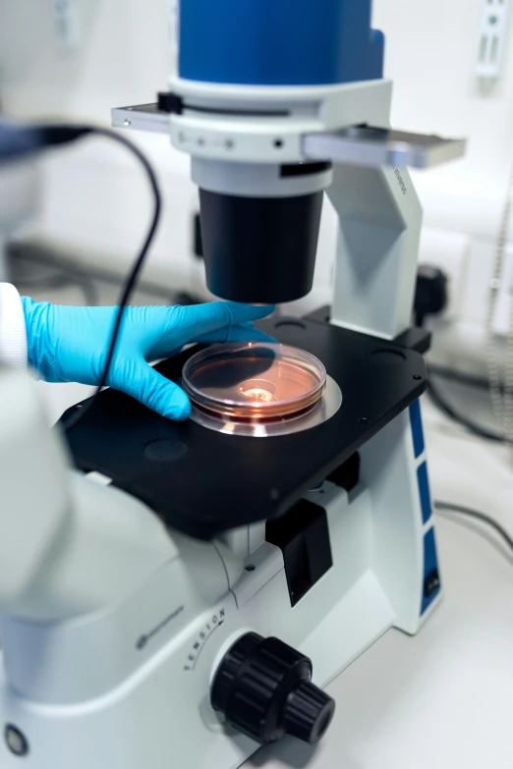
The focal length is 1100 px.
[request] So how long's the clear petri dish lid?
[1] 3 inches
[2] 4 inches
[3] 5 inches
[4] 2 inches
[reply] 2
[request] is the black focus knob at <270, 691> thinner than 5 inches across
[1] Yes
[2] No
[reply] 1
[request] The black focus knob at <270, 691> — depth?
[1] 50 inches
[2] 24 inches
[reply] 2
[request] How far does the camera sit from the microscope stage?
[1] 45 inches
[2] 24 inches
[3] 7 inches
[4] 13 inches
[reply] 2
